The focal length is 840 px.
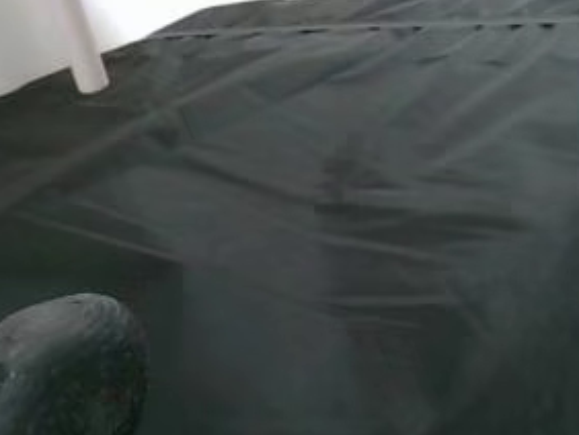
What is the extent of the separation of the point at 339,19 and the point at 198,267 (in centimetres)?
42.9

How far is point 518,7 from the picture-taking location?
649mm

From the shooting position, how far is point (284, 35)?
2.274 feet

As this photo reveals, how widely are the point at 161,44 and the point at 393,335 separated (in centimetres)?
55.9

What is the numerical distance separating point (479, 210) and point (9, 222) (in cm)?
23.0

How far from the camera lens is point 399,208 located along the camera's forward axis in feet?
1.141

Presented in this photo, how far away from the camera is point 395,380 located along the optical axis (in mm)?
251

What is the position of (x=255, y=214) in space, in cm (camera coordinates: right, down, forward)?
(-1.4, -0.1, 37.1)

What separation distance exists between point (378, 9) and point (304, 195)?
1.274ft

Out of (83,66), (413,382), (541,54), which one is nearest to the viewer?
(413,382)

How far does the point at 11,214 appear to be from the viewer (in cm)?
42.5

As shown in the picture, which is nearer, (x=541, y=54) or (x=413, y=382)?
(x=413, y=382)

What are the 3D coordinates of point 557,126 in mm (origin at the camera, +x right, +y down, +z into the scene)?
(126, -43, 389)

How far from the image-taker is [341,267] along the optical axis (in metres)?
0.315

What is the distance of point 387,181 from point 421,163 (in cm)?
2.2

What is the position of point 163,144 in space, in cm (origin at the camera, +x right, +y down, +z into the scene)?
(-7.1, -4.2, 48.3)

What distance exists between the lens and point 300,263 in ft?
1.066

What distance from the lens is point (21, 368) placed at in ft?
0.245

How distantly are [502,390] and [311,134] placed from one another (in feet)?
0.765

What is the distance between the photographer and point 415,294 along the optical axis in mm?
289

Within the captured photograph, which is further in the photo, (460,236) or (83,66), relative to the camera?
(83,66)

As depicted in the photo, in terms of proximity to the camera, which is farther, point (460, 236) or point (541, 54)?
point (541, 54)

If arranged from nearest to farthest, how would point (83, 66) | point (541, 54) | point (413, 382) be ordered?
1. point (413, 382)
2. point (541, 54)
3. point (83, 66)
